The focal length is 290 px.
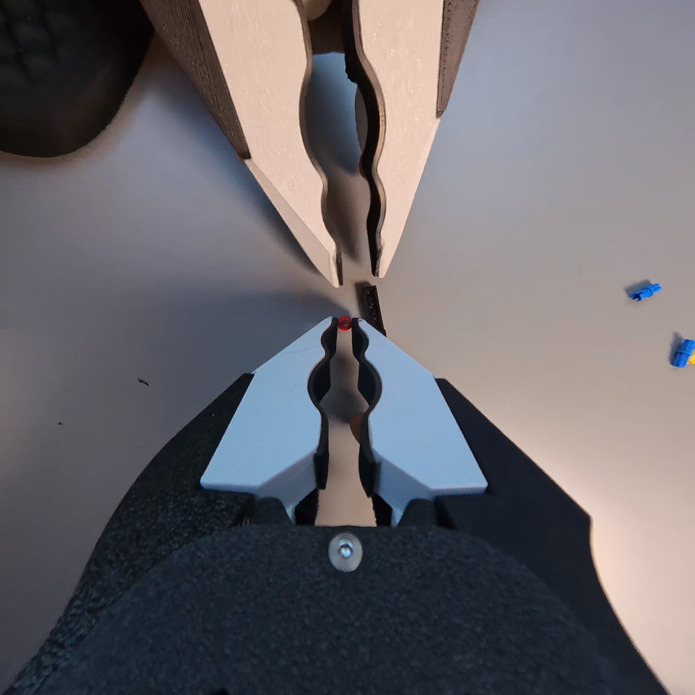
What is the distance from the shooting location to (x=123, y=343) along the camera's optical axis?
15.2 centimetres

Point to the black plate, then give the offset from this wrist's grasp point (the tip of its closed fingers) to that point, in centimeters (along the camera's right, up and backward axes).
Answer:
[372,304], offset (1.3, 0.9, -0.2)

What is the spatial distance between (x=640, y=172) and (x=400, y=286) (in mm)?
154

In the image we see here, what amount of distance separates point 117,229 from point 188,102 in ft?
0.257

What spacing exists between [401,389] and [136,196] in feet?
0.565

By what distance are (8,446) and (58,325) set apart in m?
0.065

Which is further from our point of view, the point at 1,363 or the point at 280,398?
the point at 1,363

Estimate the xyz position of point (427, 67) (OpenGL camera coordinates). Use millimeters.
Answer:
(25, 87, -90)

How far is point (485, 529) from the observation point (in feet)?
0.185

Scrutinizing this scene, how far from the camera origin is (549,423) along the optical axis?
16.0cm

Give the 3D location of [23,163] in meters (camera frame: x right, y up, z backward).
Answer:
(-0.170, 0.097, -0.153)

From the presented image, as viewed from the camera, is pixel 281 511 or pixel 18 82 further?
pixel 18 82

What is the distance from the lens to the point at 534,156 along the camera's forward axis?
0.542 ft

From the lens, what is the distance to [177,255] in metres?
0.155

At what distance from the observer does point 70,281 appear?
15.2cm

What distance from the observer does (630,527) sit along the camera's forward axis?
0.159m

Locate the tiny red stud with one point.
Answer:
(344, 323)

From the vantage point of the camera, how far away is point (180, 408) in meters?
0.152

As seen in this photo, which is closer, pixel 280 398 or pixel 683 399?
pixel 280 398
